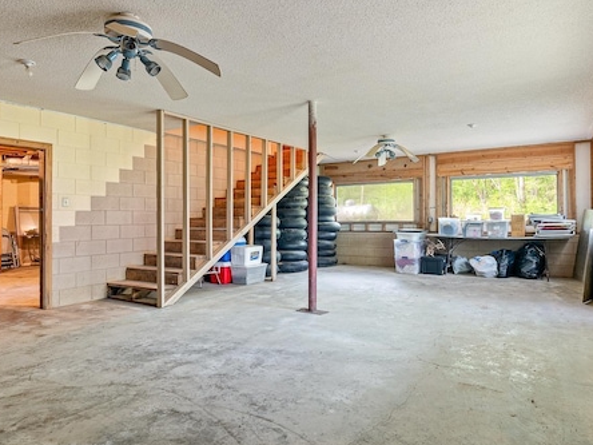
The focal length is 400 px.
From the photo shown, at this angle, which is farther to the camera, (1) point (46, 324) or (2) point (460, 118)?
(2) point (460, 118)

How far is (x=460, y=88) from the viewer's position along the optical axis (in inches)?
160

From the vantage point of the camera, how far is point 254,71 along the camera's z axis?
3657 mm

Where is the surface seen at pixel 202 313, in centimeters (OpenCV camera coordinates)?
(-103, 101, 454)

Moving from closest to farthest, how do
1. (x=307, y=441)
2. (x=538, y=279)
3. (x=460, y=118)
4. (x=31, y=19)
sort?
(x=307, y=441), (x=31, y=19), (x=460, y=118), (x=538, y=279)

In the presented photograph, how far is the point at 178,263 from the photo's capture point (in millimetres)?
5599

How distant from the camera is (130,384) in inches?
104

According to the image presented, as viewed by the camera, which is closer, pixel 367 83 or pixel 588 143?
pixel 367 83

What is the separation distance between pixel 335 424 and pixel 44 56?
3474 mm

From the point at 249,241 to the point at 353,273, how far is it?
2147 mm

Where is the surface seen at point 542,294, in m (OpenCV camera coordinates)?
(3.31, 0.97, 5.21)

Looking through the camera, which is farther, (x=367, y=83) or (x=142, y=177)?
(x=142, y=177)

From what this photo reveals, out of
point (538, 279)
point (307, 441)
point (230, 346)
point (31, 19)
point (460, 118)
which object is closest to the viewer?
point (307, 441)

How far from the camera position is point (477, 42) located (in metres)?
2.96

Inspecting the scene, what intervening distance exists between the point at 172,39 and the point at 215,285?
4090 mm

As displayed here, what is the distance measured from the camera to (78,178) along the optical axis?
5.31 metres

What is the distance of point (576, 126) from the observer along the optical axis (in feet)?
18.5

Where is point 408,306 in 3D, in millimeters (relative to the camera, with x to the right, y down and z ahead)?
(1324, 993, 4675)

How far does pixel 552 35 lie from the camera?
284 cm

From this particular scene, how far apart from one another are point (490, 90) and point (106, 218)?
4.98m

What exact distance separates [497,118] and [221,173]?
4624 millimetres

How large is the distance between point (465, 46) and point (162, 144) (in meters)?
3.48

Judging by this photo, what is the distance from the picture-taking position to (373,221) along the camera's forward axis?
9007mm
